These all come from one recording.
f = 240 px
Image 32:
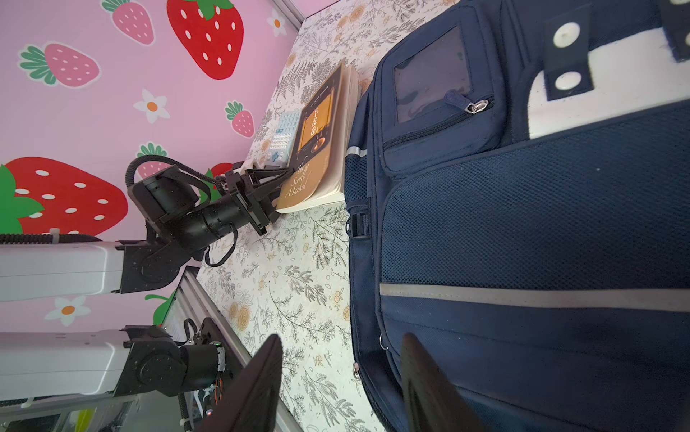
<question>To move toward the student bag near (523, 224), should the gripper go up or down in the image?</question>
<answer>up</answer>
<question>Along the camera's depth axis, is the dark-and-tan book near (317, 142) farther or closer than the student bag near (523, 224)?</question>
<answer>farther</answer>
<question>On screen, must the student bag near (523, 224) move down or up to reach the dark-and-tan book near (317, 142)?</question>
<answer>up</answer>
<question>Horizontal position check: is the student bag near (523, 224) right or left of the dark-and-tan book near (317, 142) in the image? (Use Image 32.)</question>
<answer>right</answer>
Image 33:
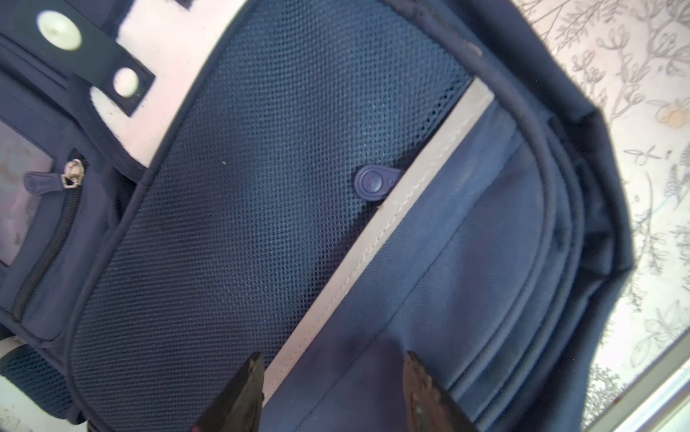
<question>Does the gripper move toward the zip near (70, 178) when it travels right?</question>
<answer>no</answer>
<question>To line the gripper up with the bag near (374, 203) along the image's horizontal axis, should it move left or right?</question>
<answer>right</answer>
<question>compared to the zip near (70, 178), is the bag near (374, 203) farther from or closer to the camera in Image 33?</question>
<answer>closer</answer>
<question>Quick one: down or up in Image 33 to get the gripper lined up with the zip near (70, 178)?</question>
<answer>up</answer>
